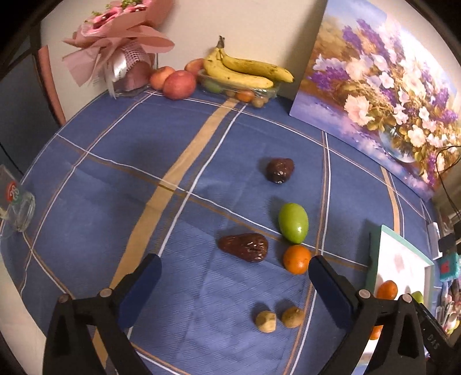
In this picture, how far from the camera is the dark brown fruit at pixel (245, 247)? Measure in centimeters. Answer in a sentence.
The dark brown fruit at pixel (245, 247) is at a depth of 18.1 cm.
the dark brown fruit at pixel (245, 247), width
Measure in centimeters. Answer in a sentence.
The span of the dark brown fruit at pixel (245, 247) from edge to edge is 2.8 cm.
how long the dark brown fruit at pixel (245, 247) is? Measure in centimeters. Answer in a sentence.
The longest visible dimension of the dark brown fruit at pixel (245, 247) is 5.4 cm.
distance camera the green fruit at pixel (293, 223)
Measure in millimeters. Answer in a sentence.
The green fruit at pixel (293, 223) lies at roughly 198 mm from the camera.
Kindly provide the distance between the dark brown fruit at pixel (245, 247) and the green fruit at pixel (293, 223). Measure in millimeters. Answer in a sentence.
The vector from the dark brown fruit at pixel (245, 247) to the green fruit at pixel (293, 223) has a length of 64 mm.
